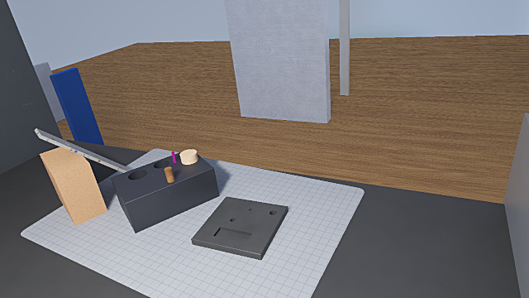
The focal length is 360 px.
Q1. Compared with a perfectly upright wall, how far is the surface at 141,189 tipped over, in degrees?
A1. Approximately 90 degrees.

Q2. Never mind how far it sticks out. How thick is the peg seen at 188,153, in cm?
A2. Approximately 3 cm.

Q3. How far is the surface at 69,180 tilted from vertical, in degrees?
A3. Approximately 0 degrees.

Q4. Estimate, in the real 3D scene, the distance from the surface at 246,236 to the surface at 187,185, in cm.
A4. Approximately 14 cm.

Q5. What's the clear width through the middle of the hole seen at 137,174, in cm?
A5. Approximately 3 cm.

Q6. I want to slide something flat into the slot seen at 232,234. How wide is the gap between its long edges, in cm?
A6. Approximately 2 cm.

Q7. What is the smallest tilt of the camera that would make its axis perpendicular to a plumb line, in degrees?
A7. Approximately 27 degrees.

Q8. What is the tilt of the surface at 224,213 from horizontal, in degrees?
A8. Approximately 0 degrees.

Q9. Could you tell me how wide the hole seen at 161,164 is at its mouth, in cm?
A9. Approximately 3 cm.

